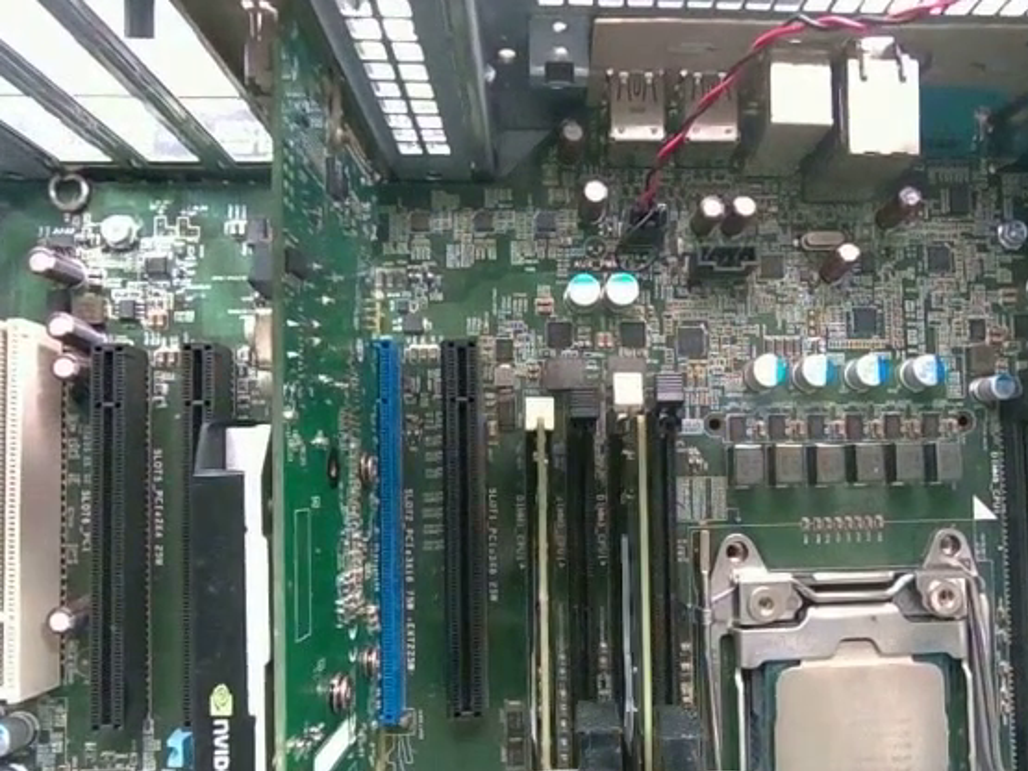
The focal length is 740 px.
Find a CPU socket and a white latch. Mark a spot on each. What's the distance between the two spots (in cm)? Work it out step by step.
CPU socket: at (856, 712), depth ≈ 17.9 cm
White latch: at (628, 390), depth ≈ 16.7 cm
Difference in the image plane ≈ 9.6 cm
Depth difference = 17.9 - 16.7 = 1.2 cm
Distance = √(difference in the image plane² + depth difference²) = √(9.6² + 1.2²) = 9.7 cm
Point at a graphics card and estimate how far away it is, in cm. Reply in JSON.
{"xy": [219, 649], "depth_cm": 11.0}
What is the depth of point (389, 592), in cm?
17.1
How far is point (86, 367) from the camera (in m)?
0.171
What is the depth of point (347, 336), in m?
0.146
